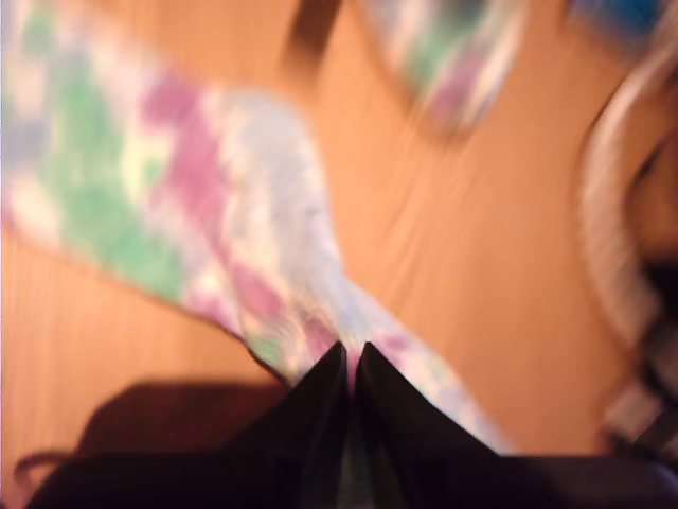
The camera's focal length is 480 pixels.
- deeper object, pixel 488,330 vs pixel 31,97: pixel 488,330
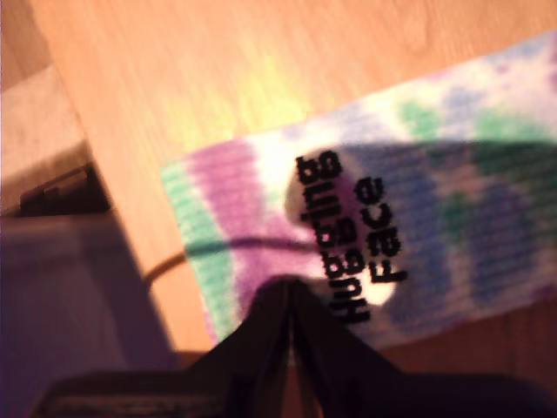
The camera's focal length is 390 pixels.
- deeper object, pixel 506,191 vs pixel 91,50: pixel 91,50
